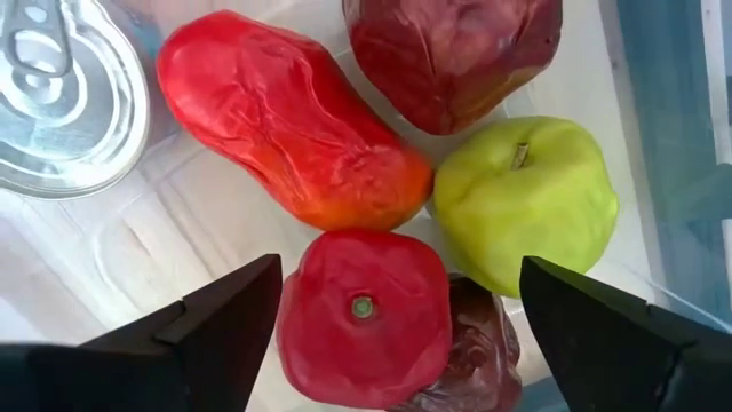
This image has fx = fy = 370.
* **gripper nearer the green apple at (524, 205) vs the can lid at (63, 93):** green apple
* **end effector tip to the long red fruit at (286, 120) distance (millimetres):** 65
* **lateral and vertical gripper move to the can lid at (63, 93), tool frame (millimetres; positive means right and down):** (-121, -47)
